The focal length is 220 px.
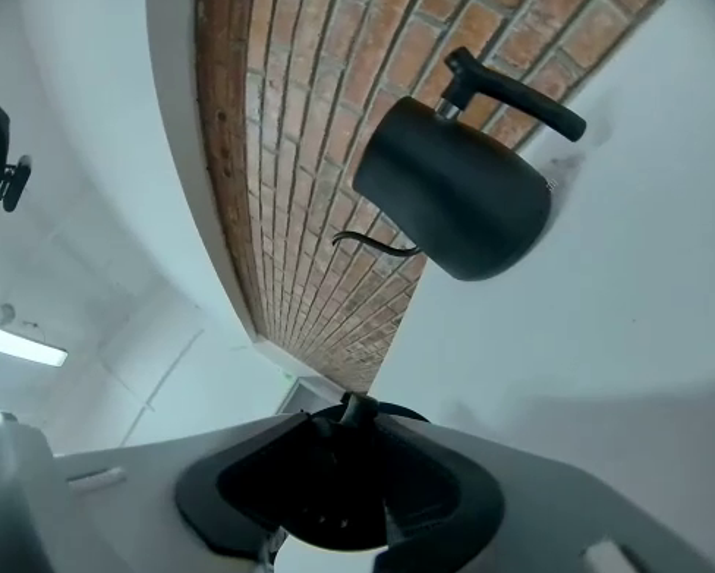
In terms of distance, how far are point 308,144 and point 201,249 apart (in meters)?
0.687

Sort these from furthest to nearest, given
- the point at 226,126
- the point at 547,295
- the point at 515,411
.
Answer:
the point at 226,126 > the point at 547,295 > the point at 515,411

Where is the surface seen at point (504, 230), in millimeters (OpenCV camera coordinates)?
(111, -44, 151)

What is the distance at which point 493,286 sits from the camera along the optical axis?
0.568ft

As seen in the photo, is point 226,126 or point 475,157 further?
point 226,126

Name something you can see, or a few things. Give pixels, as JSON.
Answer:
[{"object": "lid", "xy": [331, 479]}]

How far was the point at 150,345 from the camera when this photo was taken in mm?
2114

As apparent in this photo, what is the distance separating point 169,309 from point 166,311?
0.046 meters

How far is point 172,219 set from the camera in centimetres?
72.5

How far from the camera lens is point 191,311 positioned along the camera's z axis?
8.077 feet

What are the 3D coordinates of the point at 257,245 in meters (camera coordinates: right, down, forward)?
(-0.416, -0.178, 0.871)

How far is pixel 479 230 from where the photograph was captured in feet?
0.521

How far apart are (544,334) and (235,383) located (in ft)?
9.581

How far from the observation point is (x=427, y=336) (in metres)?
0.235

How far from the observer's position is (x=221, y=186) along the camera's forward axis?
0.668m

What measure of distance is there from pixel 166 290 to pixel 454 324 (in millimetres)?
3519

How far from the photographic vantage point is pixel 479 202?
151 millimetres

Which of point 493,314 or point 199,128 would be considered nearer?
point 493,314
